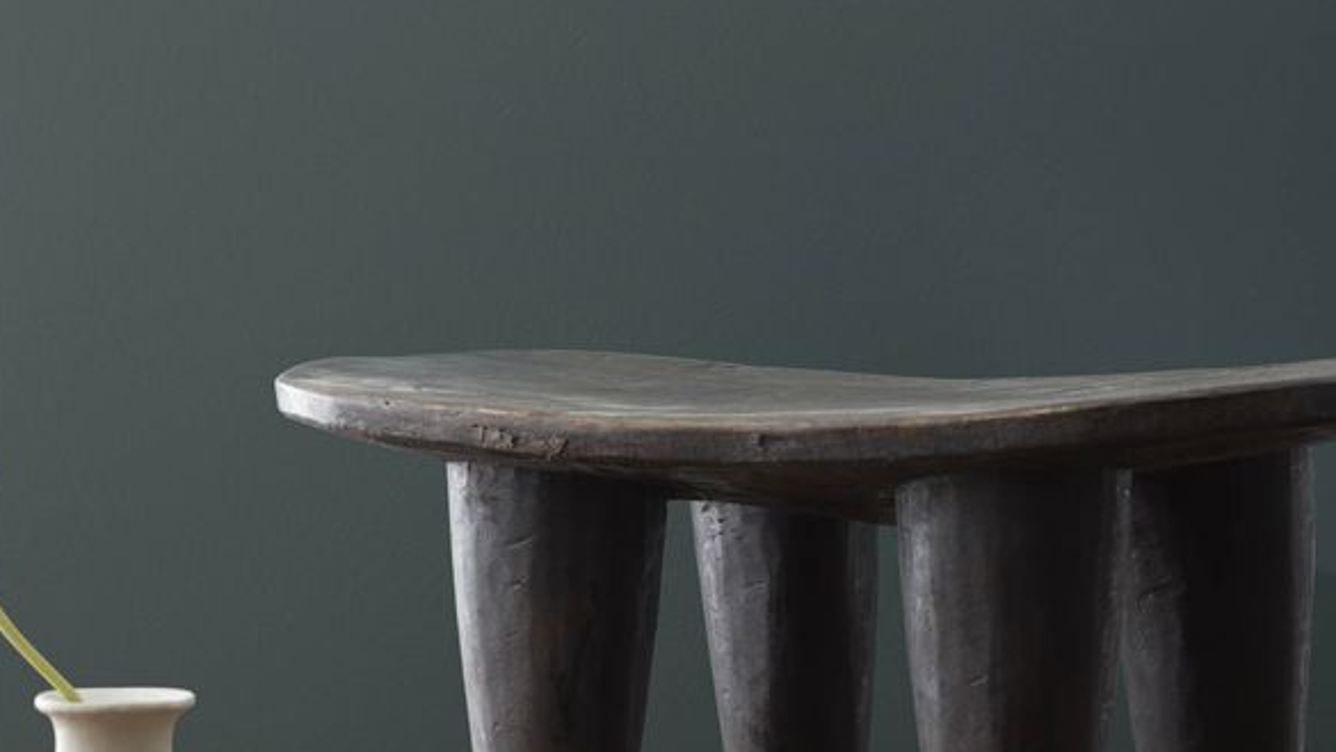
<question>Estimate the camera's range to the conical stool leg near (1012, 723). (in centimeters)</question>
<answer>180.7 centimeters.</answer>
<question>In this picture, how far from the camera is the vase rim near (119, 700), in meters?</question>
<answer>1.689 meters.</answer>
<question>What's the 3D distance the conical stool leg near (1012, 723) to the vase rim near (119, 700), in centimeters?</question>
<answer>44.2 centimeters.</answer>
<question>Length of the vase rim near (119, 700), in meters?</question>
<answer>0.074 meters.</answer>
